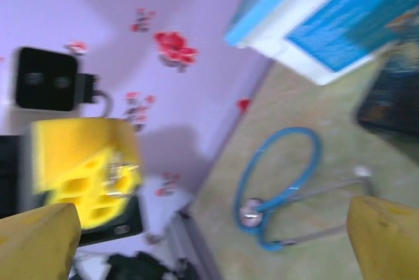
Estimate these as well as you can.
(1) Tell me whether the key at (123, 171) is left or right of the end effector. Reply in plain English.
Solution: Compared with the jaws, the key at (123, 171) is off to the left.
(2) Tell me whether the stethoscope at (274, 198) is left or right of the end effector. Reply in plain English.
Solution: Compared with the jaws, the stethoscope at (274, 198) is off to the right.
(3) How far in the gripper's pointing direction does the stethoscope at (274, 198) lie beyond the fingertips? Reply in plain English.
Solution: Projected onto the approach axis, the distance from the fingertips to the stethoscope at (274, 198) comes to 24.0 cm.
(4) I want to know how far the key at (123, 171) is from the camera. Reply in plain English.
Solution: The camera is separated from the key at (123, 171) by 13.7 cm.
